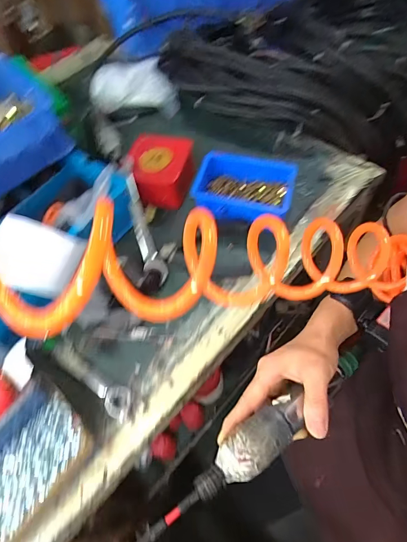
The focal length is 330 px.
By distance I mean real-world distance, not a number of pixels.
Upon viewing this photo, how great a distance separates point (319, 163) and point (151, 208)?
0.302m

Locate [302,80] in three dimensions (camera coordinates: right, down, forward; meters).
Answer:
(0.174, -0.334, 0.587)

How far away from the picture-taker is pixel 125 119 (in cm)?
68.4

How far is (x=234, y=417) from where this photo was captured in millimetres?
325

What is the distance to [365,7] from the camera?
0.734m

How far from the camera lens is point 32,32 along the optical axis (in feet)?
7.069

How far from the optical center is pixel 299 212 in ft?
1.761

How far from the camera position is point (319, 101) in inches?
22.71

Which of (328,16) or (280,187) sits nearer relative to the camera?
(280,187)

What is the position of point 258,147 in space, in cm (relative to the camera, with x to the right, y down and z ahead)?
(10.4, -23.4, 63.1)

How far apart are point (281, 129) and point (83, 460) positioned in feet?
1.926

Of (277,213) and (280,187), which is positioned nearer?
(277,213)

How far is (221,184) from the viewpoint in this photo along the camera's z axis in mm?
560

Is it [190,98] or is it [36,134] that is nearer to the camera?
[36,134]

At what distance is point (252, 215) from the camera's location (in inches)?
19.98

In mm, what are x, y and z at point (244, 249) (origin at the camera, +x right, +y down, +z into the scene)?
(63, -33, 513)

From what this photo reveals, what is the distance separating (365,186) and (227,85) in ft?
0.988

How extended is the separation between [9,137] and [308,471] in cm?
67.7

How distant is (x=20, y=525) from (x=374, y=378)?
44.4cm

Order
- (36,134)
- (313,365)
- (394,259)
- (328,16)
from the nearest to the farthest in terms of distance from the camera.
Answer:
1. (313,365)
2. (394,259)
3. (36,134)
4. (328,16)

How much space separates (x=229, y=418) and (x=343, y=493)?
12.34 inches

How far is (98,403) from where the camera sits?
41.4 cm

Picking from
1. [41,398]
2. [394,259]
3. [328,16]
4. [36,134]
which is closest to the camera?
[394,259]
